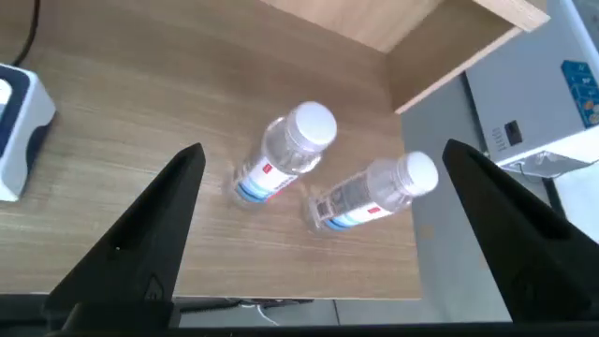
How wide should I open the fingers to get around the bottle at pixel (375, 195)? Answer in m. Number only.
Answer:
0.054
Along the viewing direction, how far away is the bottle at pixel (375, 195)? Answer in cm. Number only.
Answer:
31.7
